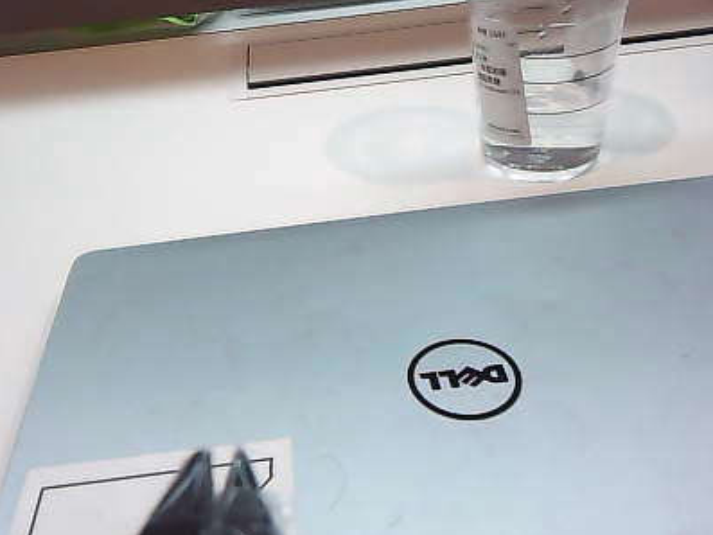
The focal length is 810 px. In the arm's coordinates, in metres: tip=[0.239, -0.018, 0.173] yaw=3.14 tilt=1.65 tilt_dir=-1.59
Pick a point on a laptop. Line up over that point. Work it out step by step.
Laptop: pixel (516, 318)
Where the gripper would land: below the image
Error right in the image ≈ 0.078 m
Error up in the image ≈ 0.191 m
Image right, in the arm's axes = (cos(yaw), sin(yaw)) = (cos(3.14), sin(3.14)) = (-1.000, 0.002)
Image up, in the arm's axes = (-sin(yaw), cos(yaw)) = (-0.002, -1.000)
Move = error right · image right + error up · image up = 0.078 · (-1.000, 0.002) + 0.191 · (-0.002, -1.000) = (-0.078, -0.191) m
Target = tip + move = (0.239, -0.018) + (-0.078, -0.191) = (0.161, -0.209) m
Length of the move = √((-0.078)² + (-0.191)²) = 0.206 m
Lined up already (within 0.02 m)? 0.206 ≥ 0.02, so no
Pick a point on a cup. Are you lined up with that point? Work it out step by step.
Cup: pixel (550, 49)
Where the gripper would land: below the image
Error right in the image ≈ 0.124 m
Error up in the image ≈ 0.313 m
Image right, in the arm's axes = (cos(yaw), sin(yaw)) = (cos(3.14), sin(3.14)) = (-1.000, 0.002)
Image up, in the arm's axes = (-sin(yaw), cos(yaw)) = (-0.002, -1.000)
Move = error right · image right + error up · image up = 0.124 · (-1.000, 0.002) + 0.313 · (-0.002, -1.000) = (-0.125, -0.313) m
Target = tip + move = (0.239, -0.018) + (-0.125, -0.313) = (0.114, -0.331) m
Length of the move = √((-0.125)² + (-0.313)²) = 0.337 m
Lined up (within 0.02 m)? 0.337 ≥ 0.02, so no
